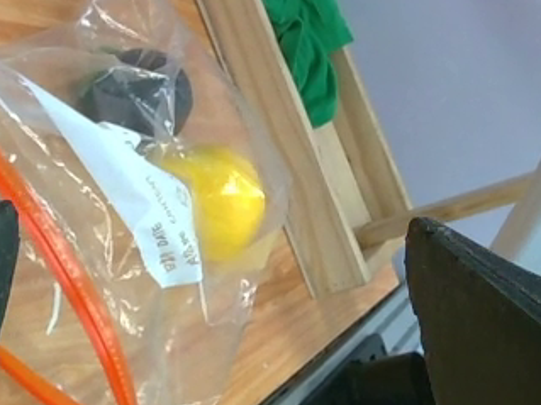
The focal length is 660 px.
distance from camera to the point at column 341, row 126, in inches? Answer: Approximately 31 in.
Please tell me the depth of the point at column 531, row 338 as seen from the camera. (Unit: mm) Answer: Approximately 95 mm.
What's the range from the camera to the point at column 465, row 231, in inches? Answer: Approximately 34 in.
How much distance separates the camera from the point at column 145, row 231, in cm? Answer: Approximately 26 cm.
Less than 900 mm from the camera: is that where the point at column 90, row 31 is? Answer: Yes.
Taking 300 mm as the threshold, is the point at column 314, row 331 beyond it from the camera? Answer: Yes.
